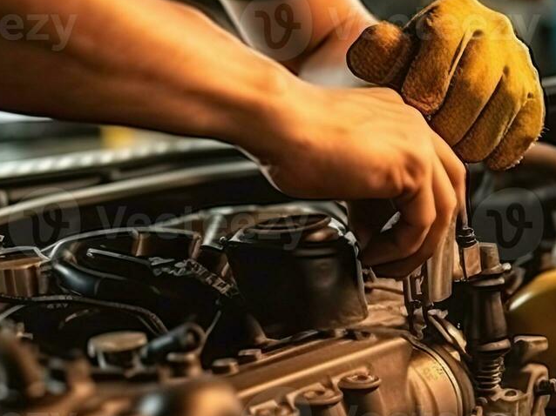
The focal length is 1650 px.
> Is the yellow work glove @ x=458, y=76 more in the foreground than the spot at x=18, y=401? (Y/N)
N
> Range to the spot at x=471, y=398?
~98.2 centimeters
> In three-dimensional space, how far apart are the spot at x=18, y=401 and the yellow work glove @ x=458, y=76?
~35.8 centimeters
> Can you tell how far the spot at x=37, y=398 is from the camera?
~76.1 centimeters
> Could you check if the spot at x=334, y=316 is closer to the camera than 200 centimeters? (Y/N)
Y
